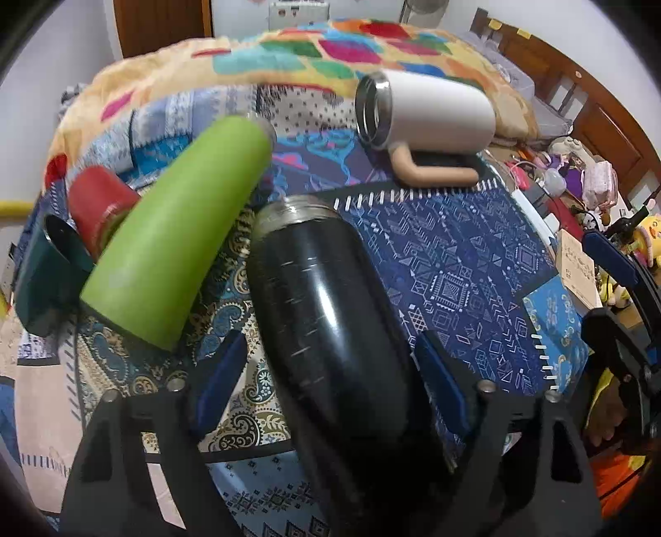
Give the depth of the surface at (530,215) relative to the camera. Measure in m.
0.428 m

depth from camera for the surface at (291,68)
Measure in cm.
37.3 cm

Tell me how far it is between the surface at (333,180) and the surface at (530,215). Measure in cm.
49.4 cm

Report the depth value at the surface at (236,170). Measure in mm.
150 mm

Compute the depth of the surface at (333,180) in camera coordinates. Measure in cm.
21.0 cm

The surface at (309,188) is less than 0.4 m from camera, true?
yes

